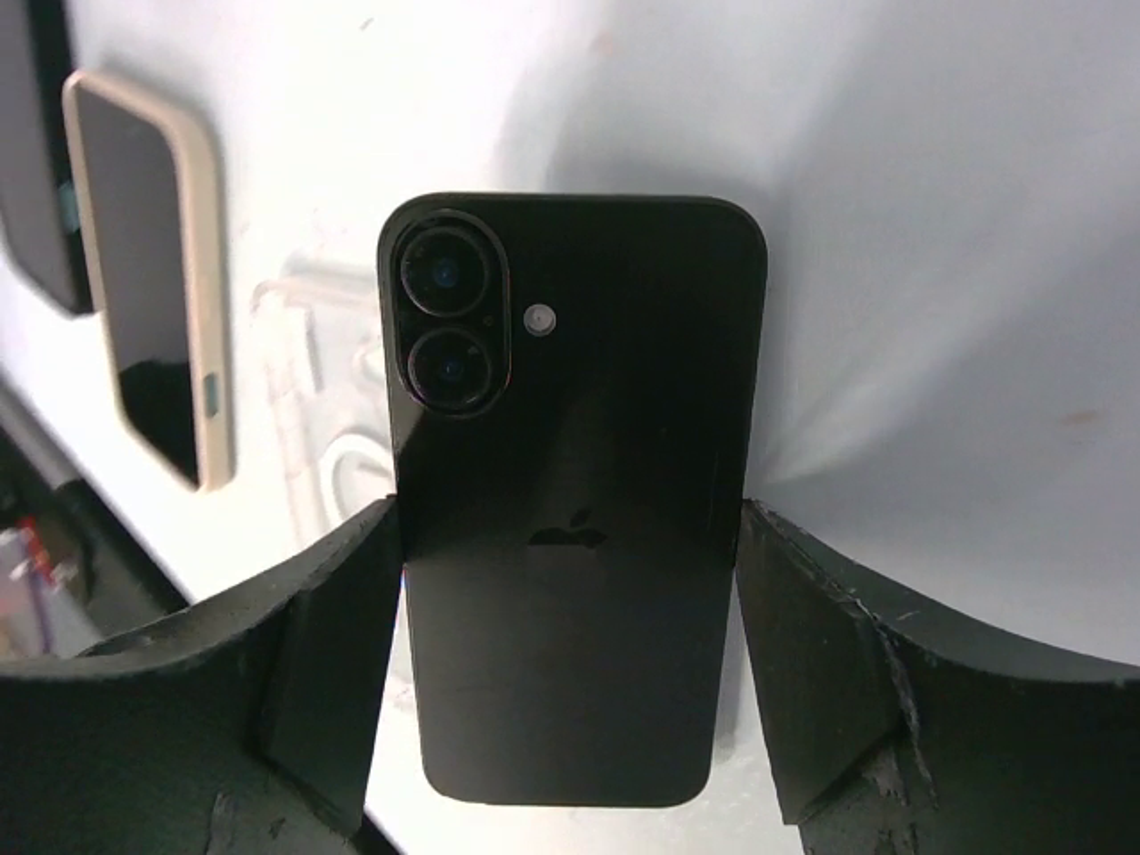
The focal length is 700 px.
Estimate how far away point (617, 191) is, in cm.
14.3
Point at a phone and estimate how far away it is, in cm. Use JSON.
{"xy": [572, 337], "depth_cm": 12.7}
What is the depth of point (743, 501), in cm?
14.2
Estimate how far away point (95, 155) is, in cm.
24.4
